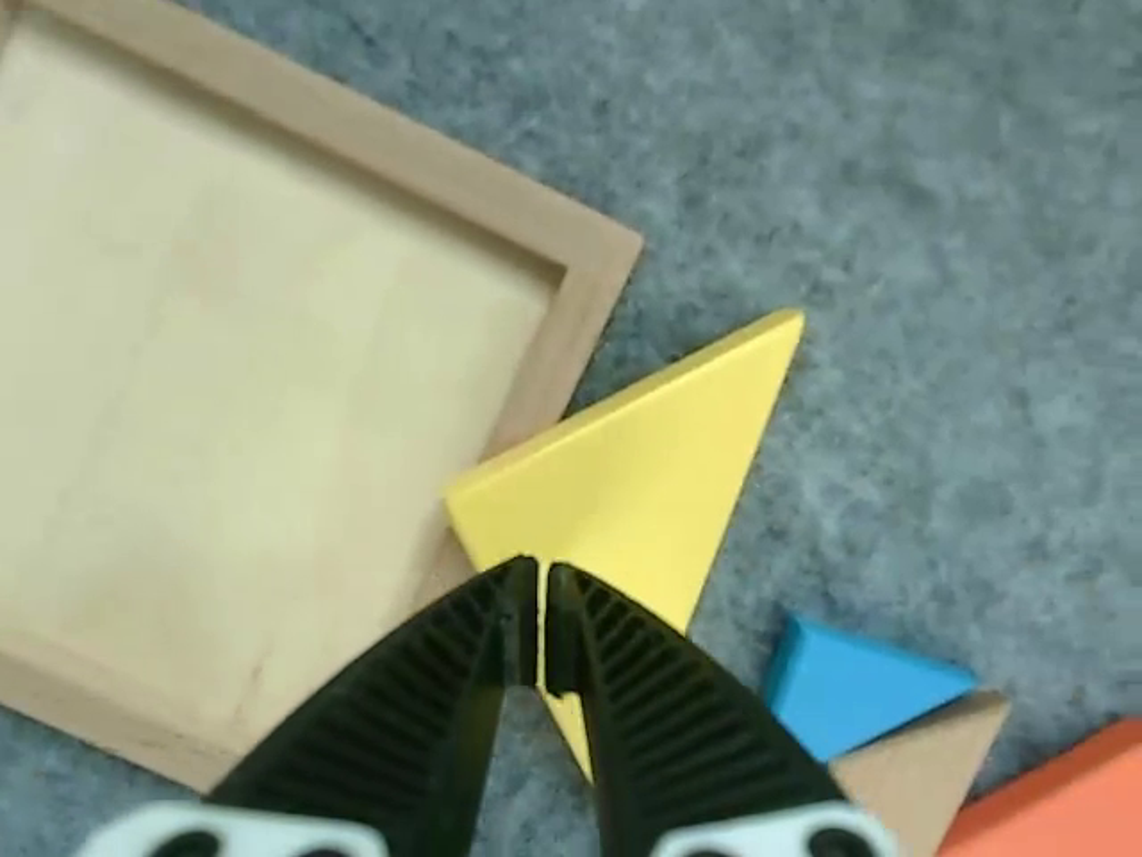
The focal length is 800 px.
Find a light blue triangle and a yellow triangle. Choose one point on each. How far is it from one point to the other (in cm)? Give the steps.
Light blue triangle: at (843, 688), depth ≈ 14.1 cm
Yellow triangle: at (625, 491), depth ≈ 13.3 cm
Difference in the image plane ≈ 5.2 cm
Depth difference = 14.1 − 13.3 = 0.8 cm
Total distance = √(difference in the image plane² + depth difference²) = √(5.2² + 0.8²) = 5.3 cm
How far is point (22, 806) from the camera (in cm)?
15.1
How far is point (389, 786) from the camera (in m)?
0.08
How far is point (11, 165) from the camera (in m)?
0.14
